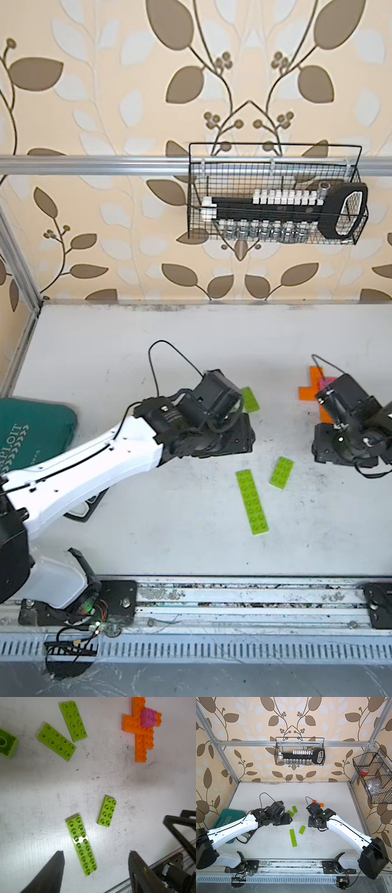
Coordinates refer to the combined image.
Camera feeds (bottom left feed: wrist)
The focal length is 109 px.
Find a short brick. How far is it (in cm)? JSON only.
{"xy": [107, 811], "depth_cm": 25.4}
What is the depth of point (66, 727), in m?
0.214
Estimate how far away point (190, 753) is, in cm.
41.8
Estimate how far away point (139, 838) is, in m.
0.320
